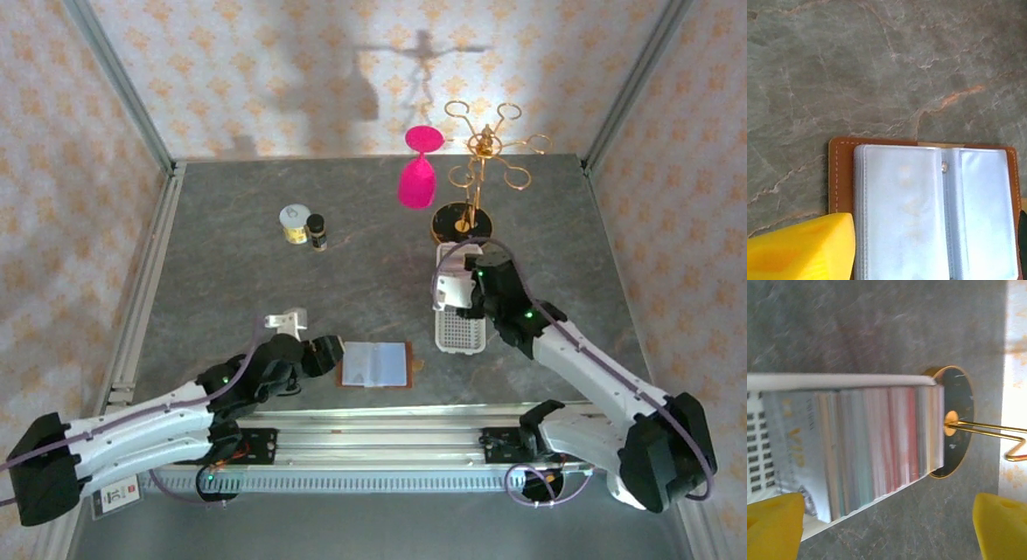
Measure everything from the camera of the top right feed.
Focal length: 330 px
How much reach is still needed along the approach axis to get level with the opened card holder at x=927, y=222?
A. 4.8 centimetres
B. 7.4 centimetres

B

